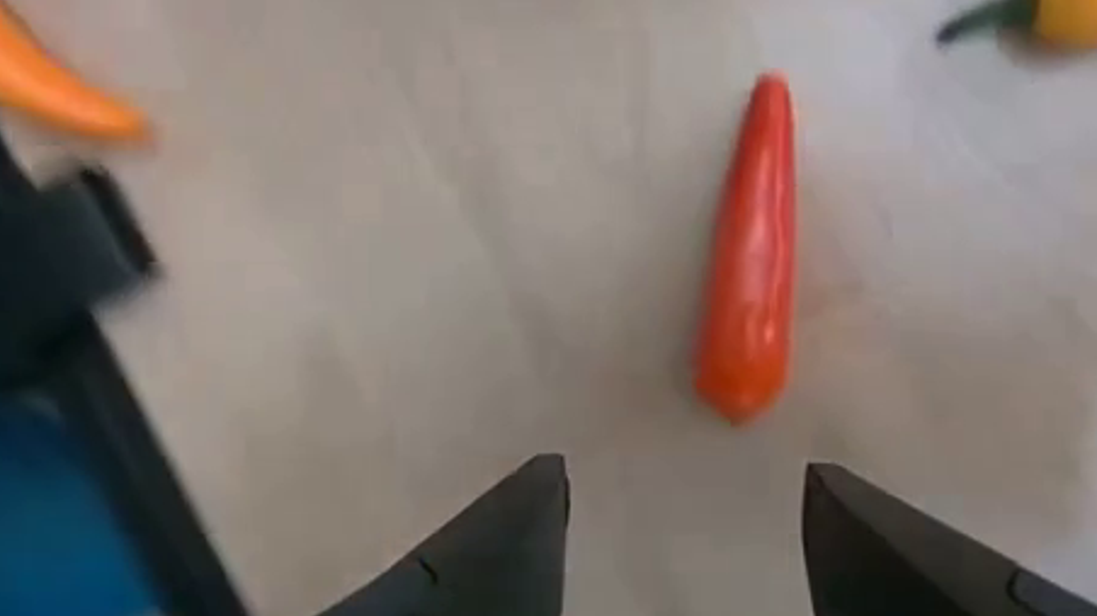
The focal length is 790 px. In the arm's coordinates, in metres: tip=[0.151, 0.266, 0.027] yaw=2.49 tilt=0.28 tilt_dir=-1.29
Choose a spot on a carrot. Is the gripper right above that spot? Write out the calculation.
Carrot: pixel (746, 326)
Spot straight below the gripper: (719, 428)
Offset right in the image: about 0.005 m
Offset up in the image: about 0.020 m
Image right, in the arm's axes = (cos(yaw), sin(yaw)) = (cos(2.49), sin(2.49)) = (-0.795, 0.606)
Image up, in the arm's axes = (-sin(yaw), cos(yaw)) = (-0.606, -0.795)
Move = offset right * image right + offset up * image up = 0.005 * (-0.795, 0.606) + 0.020 * (-0.606, -0.795) = (-0.016, -0.013) m
Goal = tip + move = (0.151, 0.266) + (-0.016, -0.013) = (0.135, 0.253) m
Length of the move = sqrt((-0.016)^2 + (-0.013)^2) = 0.021 m
Lined up (within 0.02 m)? 0.021 >= 0.02, so no
